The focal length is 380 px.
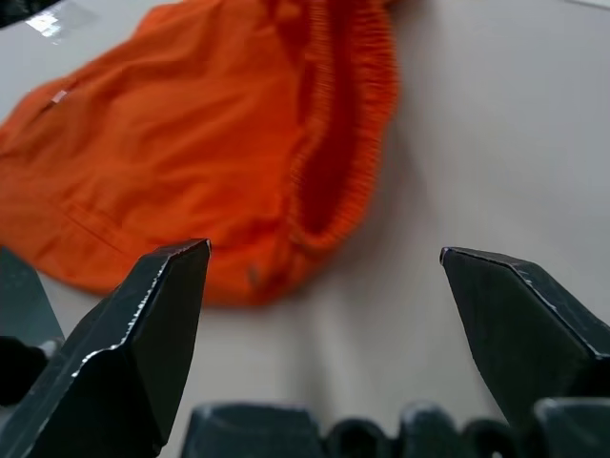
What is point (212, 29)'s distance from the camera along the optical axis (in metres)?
0.290

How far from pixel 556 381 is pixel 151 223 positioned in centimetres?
18.7

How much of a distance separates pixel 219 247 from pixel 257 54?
0.519 feet

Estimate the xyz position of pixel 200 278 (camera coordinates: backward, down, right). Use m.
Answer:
(-0.092, 0.012, -0.024)

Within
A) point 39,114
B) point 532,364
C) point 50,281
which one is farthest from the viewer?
point 39,114

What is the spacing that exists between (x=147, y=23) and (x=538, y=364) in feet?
1.224

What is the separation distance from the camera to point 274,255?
165 millimetres

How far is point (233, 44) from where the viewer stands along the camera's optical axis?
0.278 meters

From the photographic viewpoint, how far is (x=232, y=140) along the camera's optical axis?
22.5 cm

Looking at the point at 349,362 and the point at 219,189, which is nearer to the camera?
the point at 349,362

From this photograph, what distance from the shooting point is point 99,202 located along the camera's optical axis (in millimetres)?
218

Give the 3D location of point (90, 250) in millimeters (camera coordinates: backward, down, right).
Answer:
(-202, 12, -113)

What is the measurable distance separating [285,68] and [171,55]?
0.098 meters

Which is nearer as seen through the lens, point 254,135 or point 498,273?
point 498,273

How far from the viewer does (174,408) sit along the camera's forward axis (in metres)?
0.069

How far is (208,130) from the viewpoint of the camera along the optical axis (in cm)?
23.3

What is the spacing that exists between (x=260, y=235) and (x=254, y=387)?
0.220ft

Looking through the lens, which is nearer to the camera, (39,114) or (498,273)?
(498,273)

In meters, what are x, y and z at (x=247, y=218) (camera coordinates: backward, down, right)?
(-0.186, -0.005, -0.026)

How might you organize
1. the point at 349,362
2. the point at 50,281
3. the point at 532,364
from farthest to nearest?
the point at 50,281, the point at 349,362, the point at 532,364

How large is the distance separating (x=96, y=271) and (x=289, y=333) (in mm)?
110

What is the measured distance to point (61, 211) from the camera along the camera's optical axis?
221 millimetres

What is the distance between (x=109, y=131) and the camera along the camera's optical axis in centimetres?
25.8
